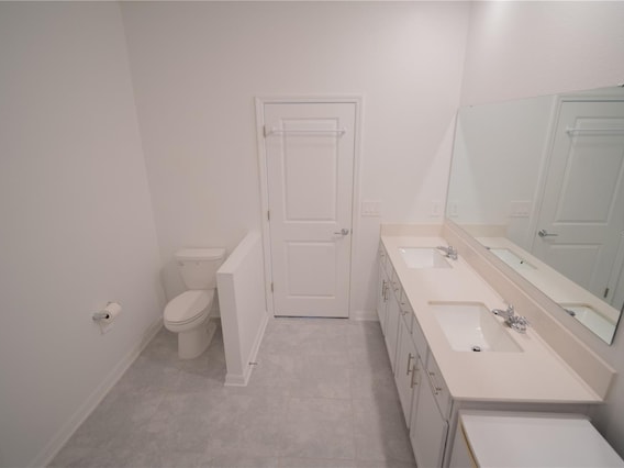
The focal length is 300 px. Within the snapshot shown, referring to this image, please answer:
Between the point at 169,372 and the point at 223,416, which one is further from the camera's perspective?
the point at 169,372

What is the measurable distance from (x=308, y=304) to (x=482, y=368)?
75.8 inches

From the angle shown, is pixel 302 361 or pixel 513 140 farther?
pixel 302 361

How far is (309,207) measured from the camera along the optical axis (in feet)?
8.74

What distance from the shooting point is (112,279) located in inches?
87.1

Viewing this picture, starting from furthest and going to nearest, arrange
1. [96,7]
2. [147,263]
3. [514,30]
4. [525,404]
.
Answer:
[147,263] > [96,7] > [514,30] > [525,404]

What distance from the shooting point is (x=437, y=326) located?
1.43 m

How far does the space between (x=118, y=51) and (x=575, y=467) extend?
3374 millimetres

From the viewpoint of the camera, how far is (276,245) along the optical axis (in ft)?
9.15

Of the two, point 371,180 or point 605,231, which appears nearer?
point 605,231

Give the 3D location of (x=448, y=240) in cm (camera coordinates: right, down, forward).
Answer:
(117, 5, 254)

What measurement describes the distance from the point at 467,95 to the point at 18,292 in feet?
10.2

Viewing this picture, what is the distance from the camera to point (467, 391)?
3.53ft

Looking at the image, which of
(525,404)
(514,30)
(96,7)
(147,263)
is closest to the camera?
(525,404)

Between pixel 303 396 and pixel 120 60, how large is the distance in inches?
113

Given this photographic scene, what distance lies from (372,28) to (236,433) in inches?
117

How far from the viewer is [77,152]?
6.23 ft

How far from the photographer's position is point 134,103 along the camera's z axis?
2.45 meters

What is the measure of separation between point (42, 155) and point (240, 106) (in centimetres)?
136

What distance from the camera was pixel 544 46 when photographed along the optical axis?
1465 mm

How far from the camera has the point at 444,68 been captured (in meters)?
2.31

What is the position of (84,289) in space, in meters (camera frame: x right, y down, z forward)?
(-1.51, 0.37, 1.94)

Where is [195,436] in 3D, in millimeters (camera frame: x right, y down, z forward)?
(-715, 1236, 1793)
